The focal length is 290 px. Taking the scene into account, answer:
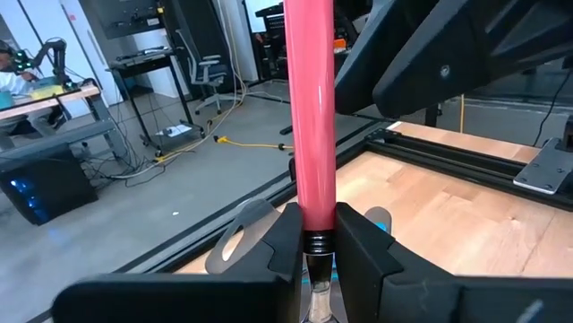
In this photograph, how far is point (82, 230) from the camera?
82.35 inches

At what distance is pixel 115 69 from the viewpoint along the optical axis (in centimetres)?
252.1

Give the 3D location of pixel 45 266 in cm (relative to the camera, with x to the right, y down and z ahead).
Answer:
(-153.1, 64.3, 179.8)

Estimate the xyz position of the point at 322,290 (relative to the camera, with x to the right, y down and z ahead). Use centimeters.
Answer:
(1.1, 4.1, 9.5)

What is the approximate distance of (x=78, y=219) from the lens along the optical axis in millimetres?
2226

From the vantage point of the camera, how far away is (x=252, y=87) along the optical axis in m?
4.308

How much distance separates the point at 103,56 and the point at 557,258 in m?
4.660

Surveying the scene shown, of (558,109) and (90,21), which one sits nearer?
(558,109)

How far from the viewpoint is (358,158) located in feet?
2.086

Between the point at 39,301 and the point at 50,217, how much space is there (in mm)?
998

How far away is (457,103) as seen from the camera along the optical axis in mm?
2831

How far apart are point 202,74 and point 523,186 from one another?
3.730m

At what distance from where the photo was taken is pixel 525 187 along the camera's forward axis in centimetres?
44.1

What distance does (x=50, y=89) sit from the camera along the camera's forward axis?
2.376 metres

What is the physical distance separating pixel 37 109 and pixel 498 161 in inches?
118.03

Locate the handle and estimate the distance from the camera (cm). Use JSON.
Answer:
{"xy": [312, 220], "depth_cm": 9.6}

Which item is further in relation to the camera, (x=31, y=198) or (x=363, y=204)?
(x=31, y=198)

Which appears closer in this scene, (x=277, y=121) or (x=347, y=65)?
(x=347, y=65)
